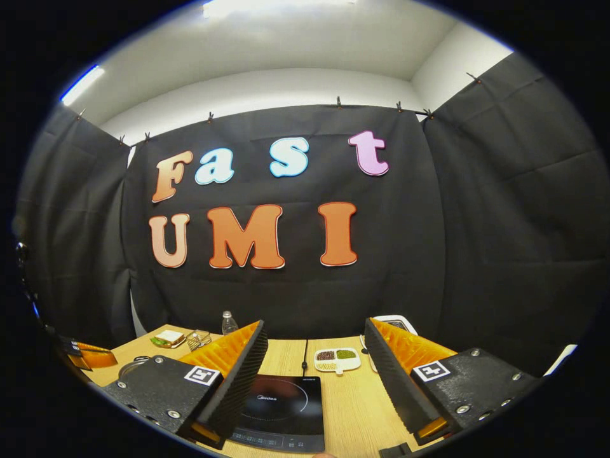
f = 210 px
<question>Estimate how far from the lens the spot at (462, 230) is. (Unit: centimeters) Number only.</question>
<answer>69.5</answer>
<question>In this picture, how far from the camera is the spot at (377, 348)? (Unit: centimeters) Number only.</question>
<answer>10.2</answer>
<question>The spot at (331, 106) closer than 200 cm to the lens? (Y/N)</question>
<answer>Y</answer>
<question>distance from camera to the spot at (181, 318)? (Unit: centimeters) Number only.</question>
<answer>81.9</answer>
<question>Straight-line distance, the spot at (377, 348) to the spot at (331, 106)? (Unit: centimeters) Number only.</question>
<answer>120.0</answer>
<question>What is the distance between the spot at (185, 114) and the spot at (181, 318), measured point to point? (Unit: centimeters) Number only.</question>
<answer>151.8</answer>
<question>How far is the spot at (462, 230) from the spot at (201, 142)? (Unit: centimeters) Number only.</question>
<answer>139.4</answer>
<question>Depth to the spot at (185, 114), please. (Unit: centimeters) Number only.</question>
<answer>106.7</answer>
